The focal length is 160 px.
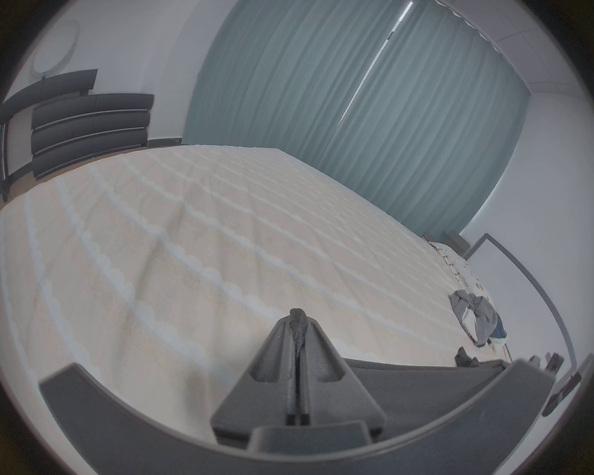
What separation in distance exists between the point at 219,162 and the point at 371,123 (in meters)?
1.322

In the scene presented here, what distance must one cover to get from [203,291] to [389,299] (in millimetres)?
330

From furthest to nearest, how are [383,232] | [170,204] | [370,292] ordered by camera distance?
1. [383,232]
2. [370,292]
3. [170,204]

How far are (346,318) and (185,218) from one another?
0.279 metres

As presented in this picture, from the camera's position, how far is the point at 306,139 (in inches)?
51.66

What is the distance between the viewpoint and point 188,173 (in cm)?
31.0

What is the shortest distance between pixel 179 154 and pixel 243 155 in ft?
0.946

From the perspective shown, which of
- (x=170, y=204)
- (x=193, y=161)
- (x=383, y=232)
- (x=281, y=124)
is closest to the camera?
(x=170, y=204)

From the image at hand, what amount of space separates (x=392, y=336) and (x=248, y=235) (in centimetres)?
28.9

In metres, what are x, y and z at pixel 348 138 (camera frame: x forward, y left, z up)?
(1.220, -0.455, 0.865)

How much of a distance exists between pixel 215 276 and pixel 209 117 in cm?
198.6

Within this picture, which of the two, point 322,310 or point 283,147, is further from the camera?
point 283,147

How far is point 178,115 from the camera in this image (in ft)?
4.152

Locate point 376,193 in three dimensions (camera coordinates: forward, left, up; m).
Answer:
(1.384, -0.750, 0.420)

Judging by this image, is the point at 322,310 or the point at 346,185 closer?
the point at 322,310

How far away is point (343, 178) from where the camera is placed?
1.400 metres

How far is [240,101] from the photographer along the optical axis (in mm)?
1230

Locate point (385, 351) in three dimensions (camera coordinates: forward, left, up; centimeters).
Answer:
(18.8, -13.1, -16.7)

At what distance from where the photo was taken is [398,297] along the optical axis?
309 mm

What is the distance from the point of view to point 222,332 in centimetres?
13.0

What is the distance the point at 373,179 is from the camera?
1333 millimetres

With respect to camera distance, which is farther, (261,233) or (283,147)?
(283,147)

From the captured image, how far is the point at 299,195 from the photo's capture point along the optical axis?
497 mm
